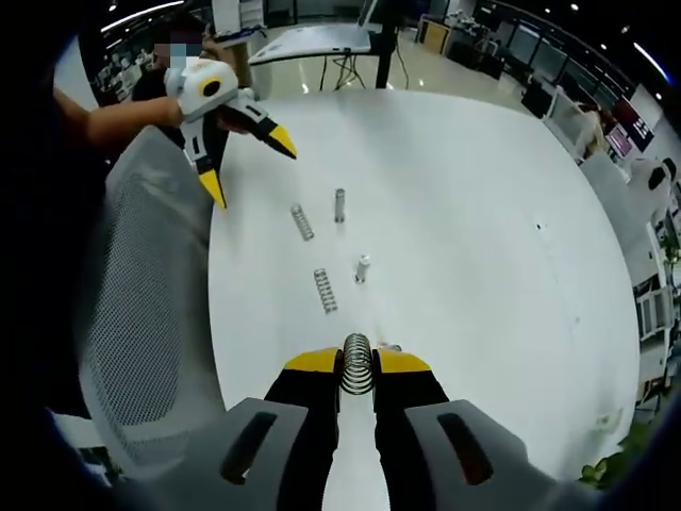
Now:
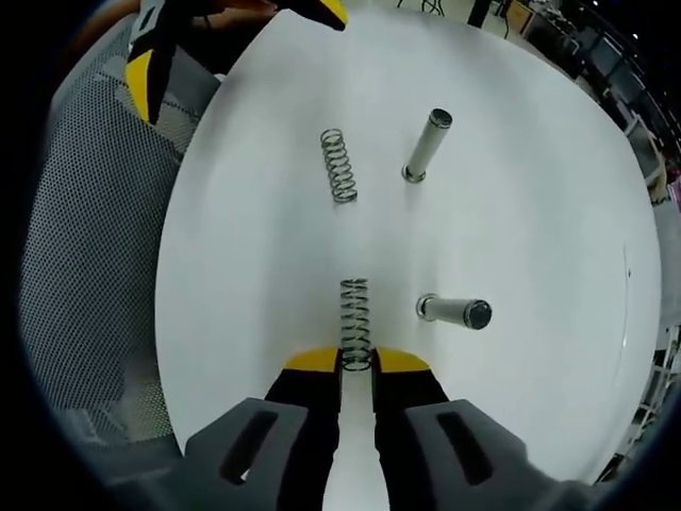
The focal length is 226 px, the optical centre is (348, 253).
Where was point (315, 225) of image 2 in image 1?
[297, 252]
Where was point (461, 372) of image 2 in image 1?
[387, 307]
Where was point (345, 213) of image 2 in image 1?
[310, 245]
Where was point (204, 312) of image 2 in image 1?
[246, 305]
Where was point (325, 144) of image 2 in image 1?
[293, 213]
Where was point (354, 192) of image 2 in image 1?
[312, 233]
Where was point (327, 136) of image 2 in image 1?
[294, 210]
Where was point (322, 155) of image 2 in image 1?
[294, 219]
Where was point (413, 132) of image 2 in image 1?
[337, 196]
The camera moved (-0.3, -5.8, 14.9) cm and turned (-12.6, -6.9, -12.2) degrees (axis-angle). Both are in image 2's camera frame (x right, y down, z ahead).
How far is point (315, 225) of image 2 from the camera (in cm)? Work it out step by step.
In image 1: (297, 252)
Lens distortion: small
Without the rotation = (297, 252) rotated by (12.6, 6.9, 12.2) degrees = (330, 194)
Shift in y = 194 - 225 = -31 px
Pixels from centre = 194 - 253 = -59 px
Depth = (focal length * move down - pixels from centre * move ahead) / shift = (226 * (-5.8) - (-59) * 14.9) / (-31) = (-1310.8 - (-879.1)) / (-31) = -431.7 / (-31) = 13.9 cm
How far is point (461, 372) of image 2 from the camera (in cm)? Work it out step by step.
In image 1: (387, 307)
Lens distortion: too large to triangulate
Depth ≈ 11.8 cm
